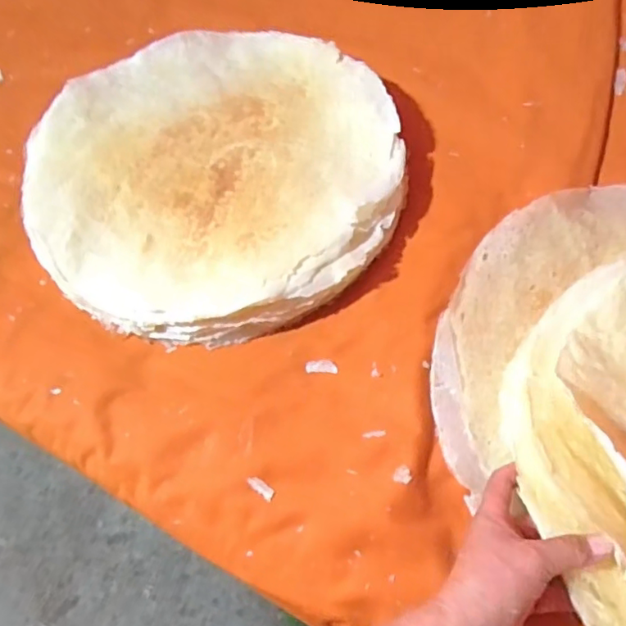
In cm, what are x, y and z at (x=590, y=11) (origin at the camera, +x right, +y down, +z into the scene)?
(33.9, -36.8, 69.2)

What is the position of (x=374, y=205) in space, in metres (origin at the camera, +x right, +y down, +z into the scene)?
(0.058, -0.101, 0.532)

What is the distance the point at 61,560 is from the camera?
1.286 metres

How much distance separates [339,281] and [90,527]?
108.3 cm

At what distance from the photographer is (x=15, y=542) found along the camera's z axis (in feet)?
4.328

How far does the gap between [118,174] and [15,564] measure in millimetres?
1133

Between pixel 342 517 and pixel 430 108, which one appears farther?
pixel 430 108

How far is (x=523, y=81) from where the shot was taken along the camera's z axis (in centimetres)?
64.3

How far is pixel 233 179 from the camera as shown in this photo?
57.6 cm

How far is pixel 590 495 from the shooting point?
0.412 meters

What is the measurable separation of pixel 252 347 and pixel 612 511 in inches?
12.55

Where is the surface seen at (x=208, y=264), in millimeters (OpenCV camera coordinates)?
(-96, -45, 522)

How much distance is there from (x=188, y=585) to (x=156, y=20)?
109.3 centimetres

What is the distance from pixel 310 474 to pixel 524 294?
259 millimetres

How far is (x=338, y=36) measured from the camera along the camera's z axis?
70.7 centimetres

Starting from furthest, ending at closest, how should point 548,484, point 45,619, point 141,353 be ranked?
point 45,619, point 141,353, point 548,484

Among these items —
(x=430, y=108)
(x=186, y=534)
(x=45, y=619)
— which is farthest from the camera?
(x=45, y=619)

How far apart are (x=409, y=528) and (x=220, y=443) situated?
0.167 metres

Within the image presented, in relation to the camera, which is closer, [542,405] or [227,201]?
[542,405]

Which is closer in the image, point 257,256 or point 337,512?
point 337,512

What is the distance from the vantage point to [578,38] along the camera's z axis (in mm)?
667

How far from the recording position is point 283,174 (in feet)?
1.887

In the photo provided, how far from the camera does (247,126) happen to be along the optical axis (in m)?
0.608
